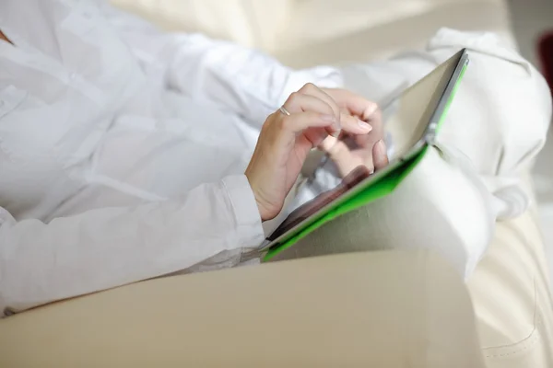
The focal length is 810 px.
Q1. how long the green tablet case is?
A1. 238 mm

Q2. Of the two, the tablet screen and the green tablet case, which is closest to the camera?
A2. the green tablet case

Q3. What distance separates the shirt cuff at (244, 211) from the camera?
A3. 782 mm

